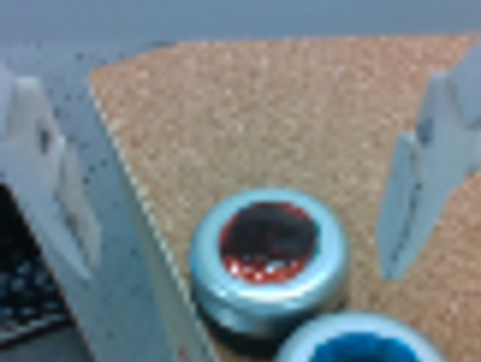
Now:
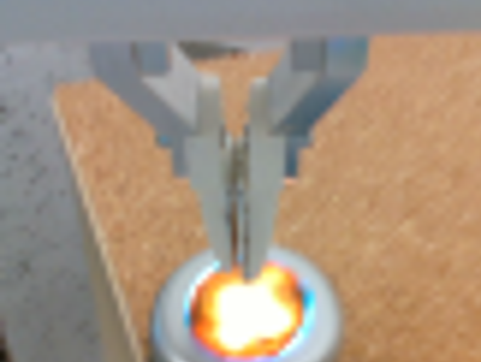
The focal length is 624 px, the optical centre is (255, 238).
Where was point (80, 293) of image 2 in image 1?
[129, 259]
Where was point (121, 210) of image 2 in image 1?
[157, 172]
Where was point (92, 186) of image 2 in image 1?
[129, 154]
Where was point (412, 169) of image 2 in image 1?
[411, 106]
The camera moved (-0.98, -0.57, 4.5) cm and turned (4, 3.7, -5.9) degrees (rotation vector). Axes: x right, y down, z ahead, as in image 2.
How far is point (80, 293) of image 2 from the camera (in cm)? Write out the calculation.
Same point in image 1: (129, 259)
Lens distortion: small
Without the rotation = (129, 259) rotated by (-4, -3.7, 5.9) degrees = (82, 288)
Shift in y = 288 - 293 = -5 px, too small to triangulate
Depth by eye ≈ 133.3 cm
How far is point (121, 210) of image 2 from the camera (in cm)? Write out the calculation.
Same point in image 1: (157, 172)
Lens distortion: small
Without the rotation = (157, 172) rotated by (-4, -3.7, 5.9) degrees = (121, 203)
Shift in y = 203 - 210 = -7 px, too small to triangulate
Depth by eye ≈ 30.0 cm
